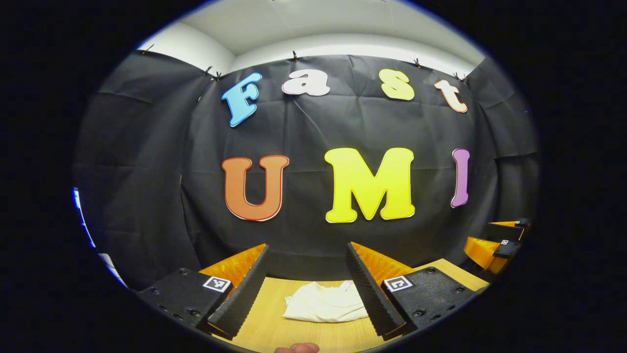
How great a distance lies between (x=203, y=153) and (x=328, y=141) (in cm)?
55.3

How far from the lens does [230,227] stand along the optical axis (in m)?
0.56

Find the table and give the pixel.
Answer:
(274, 338)

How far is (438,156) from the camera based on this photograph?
19.60 inches

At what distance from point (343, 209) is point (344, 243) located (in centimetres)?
14.7

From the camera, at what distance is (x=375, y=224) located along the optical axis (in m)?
0.50

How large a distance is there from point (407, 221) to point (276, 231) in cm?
49.5

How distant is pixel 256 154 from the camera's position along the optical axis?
0.58m

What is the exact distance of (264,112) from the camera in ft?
1.93

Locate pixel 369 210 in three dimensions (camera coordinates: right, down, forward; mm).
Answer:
(197, 118, 504)

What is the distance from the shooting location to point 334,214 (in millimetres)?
517

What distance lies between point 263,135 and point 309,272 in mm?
653

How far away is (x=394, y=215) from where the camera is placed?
1.614ft

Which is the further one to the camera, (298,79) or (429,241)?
(298,79)

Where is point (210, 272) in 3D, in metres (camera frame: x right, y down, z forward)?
(-0.069, 0.072, 0.072)

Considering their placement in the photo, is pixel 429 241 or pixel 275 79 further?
pixel 275 79

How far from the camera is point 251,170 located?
0.58 meters
